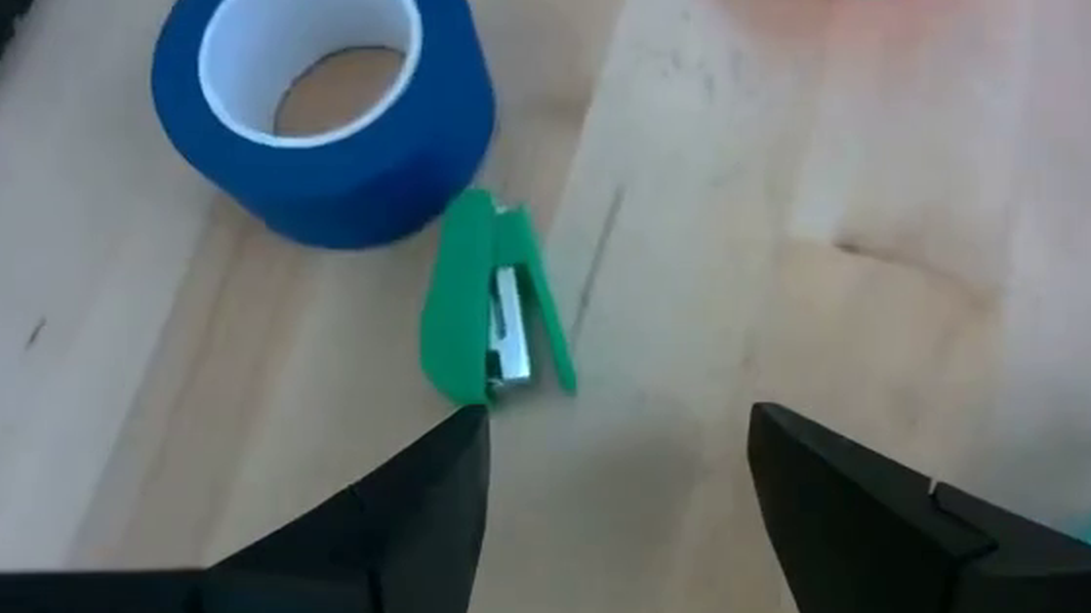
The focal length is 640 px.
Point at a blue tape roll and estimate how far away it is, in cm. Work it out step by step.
Position in the image: (350, 186)
Edges: (159, 115), (492, 115)
Size in pixels = 492 - 159 = 333 px
True size ≈ 5.9 cm
Depth = focal length · true size / size in pixels = 640 · 5.9 / 333 = 11.3 cm
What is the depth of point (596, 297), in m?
0.12
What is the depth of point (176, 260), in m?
0.13
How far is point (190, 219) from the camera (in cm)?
13.2
